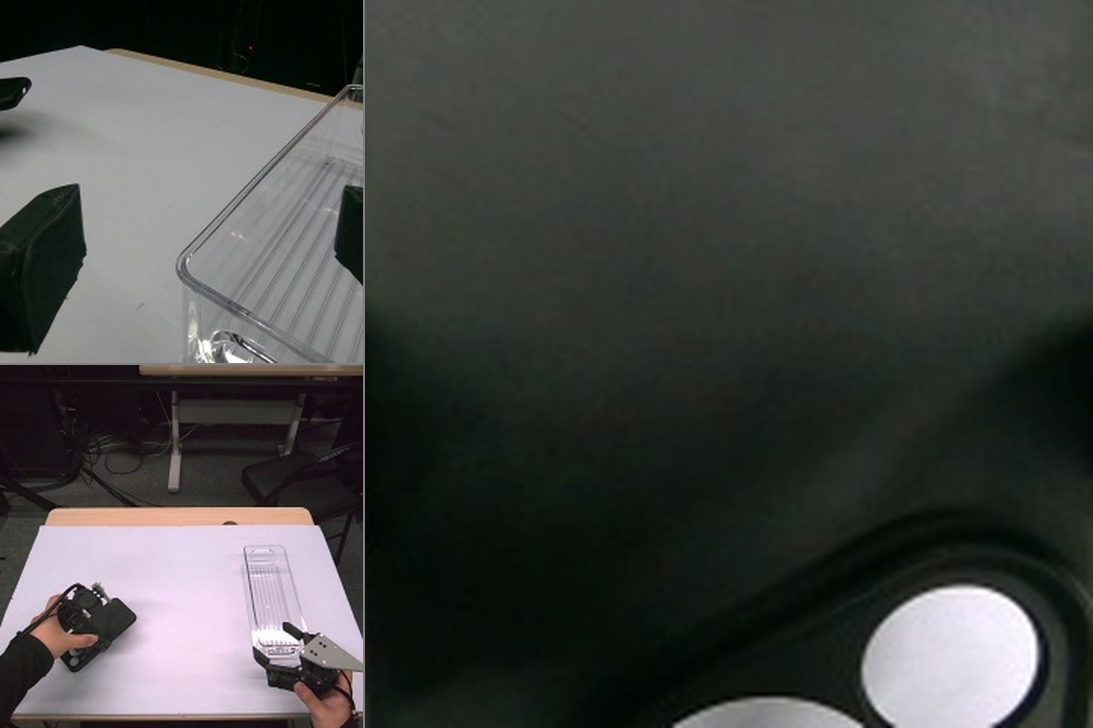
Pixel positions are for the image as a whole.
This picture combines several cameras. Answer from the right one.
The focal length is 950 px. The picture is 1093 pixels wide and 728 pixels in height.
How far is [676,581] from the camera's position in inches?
3.34

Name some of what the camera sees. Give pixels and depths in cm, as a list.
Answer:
- black phone case (741, 223): 7.7 cm

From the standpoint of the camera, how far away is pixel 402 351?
7.9 cm

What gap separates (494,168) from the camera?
0.244 ft

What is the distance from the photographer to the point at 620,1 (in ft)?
0.236

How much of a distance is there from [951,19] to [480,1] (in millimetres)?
37

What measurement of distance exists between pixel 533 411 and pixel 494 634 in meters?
0.022

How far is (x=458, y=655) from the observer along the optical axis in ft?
0.283

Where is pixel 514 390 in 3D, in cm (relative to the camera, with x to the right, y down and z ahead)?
(-1.8, 0.2, 7.9)

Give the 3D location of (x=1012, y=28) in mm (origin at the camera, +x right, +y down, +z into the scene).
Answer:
(23, -27, 76)

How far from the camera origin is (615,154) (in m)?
0.075

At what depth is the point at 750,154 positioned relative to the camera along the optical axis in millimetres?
75

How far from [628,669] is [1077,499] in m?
0.044

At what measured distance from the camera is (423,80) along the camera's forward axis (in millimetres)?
72
